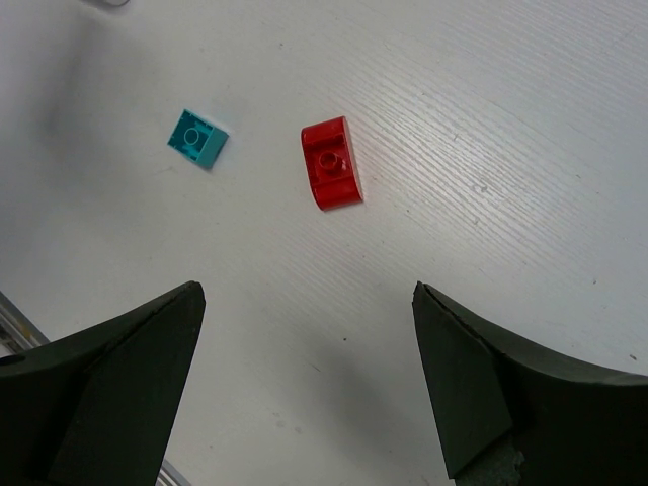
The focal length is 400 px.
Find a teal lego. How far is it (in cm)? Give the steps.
Pixel: (196, 139)
Endpoints: (175, 127), (218, 152)
Apparent size = sqrt((218 - 175)^2 + (152 - 127)^2) = 50 px
Physical size ≈ 3.8 cm
Distance from the camera = focal length * physical size / apparent size = 400 * 3.8 / 50 = 30.4 cm
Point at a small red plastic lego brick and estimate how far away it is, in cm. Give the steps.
Pixel: (331, 169)
Endpoints: (322, 122), (339, 206)
Apparent size = sqrt((339 - 322)^2 + (206 - 122)^2) = 86 px
Physical size ≈ 6.0 cm
Distance from the camera = focal length * physical size / apparent size = 400 * 6.0 / 86 = 27.9 cm
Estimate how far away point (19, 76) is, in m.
0.380
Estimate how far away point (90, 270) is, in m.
0.362
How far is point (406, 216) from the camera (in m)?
0.283
